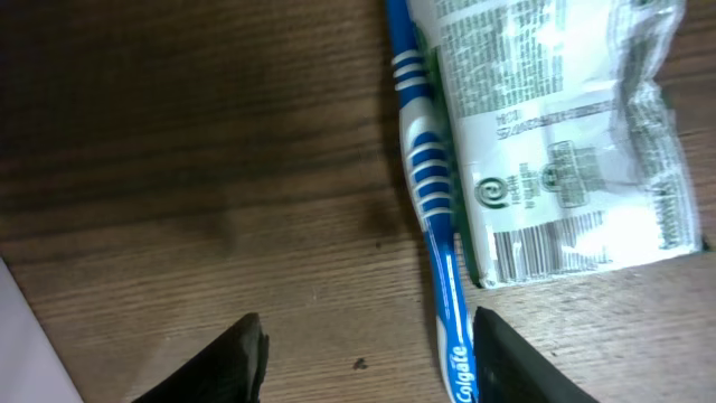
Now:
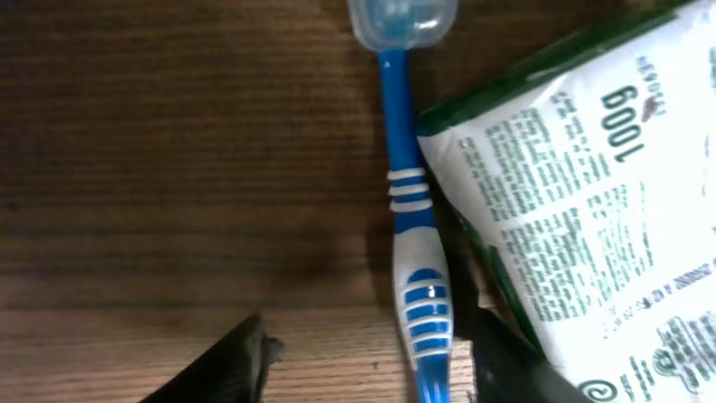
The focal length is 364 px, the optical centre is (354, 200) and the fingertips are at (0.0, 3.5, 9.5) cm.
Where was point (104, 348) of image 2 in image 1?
[162, 254]
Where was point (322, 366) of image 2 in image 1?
[334, 251]
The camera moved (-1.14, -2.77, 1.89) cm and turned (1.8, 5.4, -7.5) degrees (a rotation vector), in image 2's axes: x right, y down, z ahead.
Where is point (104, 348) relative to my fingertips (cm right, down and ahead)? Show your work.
Same point in image 1: (162, 254)
Lens distortion: small
Without the rotation = (162, 254) rotated by (-1.8, -5.4, 7.5) degrees = (108, 240)
Shift in y = 240 - 348 = -108 px
Pixels from centre = 240 - 200 = 40 px
Depth = (focal length * move down - pixels from centre * move ahead) / shift = (364 * (-2.77) - 40 * 1.89) / (-108) = (-1008.28 - 75.6) / (-108) = -1083.88 / (-108) = 10.0 cm
Right of the camera = (x - centre x) * depth / focal length = (104 - 354) * 10.0 / 364 = -6.9 cm
Down from the camera = (y - centre y) * depth / focal length = (348 - 200) * 10.0 / 364 = 4.1 cm
Offset = (right, down, depth) - fingertips = (-6.9, 4.1, 10.0) - (0.0, 3.5, 9.5) = (-6.9, 0.6, 0.5) cm
Would the fingertips close on that exact spot? no
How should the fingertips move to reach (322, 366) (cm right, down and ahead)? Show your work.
Same point in image 1: (334, 251)
Lens distortion: small
Without the rotation = (334, 251) rotated by (-1.8, -5.4, 7.5) degrees = (292, 258)
Shift in y = 258 - 366 = -108 px
Pixels from centre = 258 - 200 = 58 px
Depth = (focal length * move down - pixels from centre * move ahead) / shift = (364 * (-2.77) - 58 * 1.89) / (-108) = (-1008.28 - 109.62) / (-108) = -1117.9 / (-108) = 10.4 cm
Right of the camera = (x - centre x) * depth / focal length = (322 - 354) * 10.4 / 364 = -0.9 cm
Down from the camera = (y - centre y) * depth / focal length = (366 - 200) * 10.4 / 364 = 4.7 cm
Offset = (right, down, depth) - fingertips = (-0.9, 4.7, 10.4) - (0.0, 3.5, 9.5) = (-0.9, 1.2, 0.9) cm
Would the fingertips close on that exact spot? maybe
